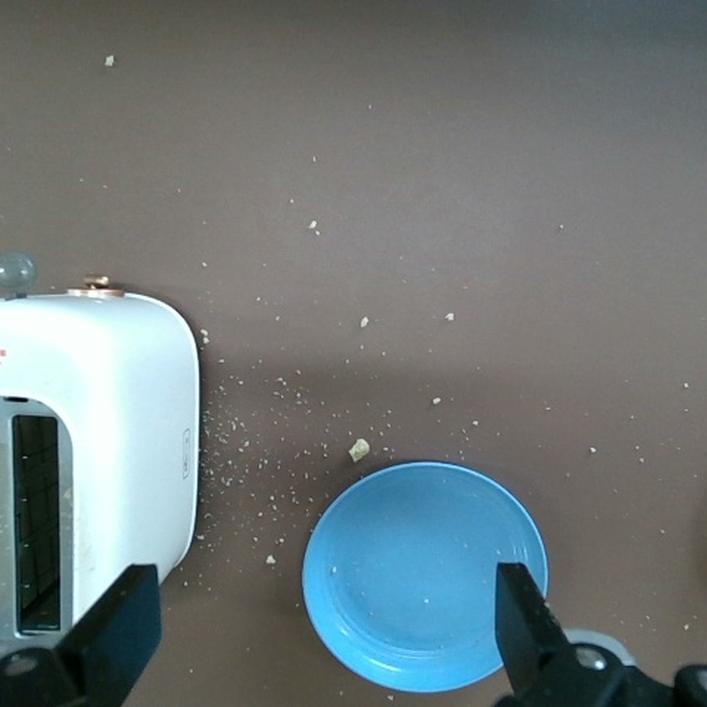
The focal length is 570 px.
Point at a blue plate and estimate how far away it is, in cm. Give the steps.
Location: (405, 553)
Edge pixels: (361, 675), (481, 474)
Span in the image = √((481 − 361)² + (675 − 474)²) = 234 px
Actual span ≈ 19.7 cm
Distance = focal length × actual span ÷ span in the image = 570 × 19.7 ÷ 234 = 48.0 cm
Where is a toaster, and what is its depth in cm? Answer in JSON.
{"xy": [81, 379], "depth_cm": 30.2}
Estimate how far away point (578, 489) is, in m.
0.473
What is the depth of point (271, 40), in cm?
43.1
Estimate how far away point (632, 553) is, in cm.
48.0
